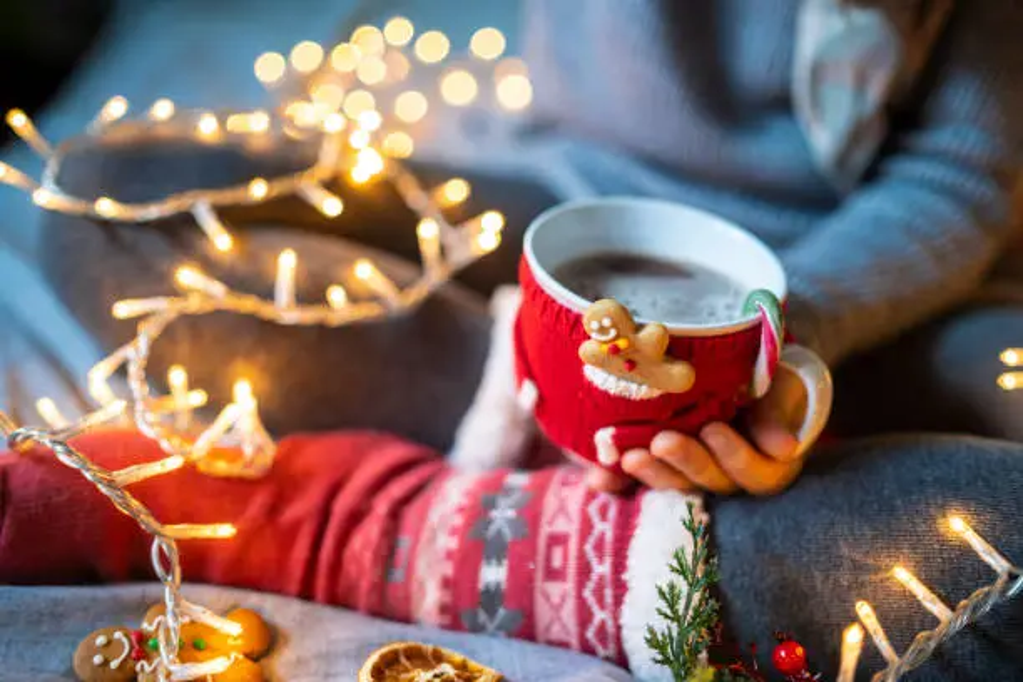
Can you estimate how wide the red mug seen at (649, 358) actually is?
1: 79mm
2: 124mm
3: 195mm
2: 124mm

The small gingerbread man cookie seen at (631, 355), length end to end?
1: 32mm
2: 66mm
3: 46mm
3: 46mm

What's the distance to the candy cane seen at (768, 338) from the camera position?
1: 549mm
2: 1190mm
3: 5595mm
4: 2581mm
1: 549mm

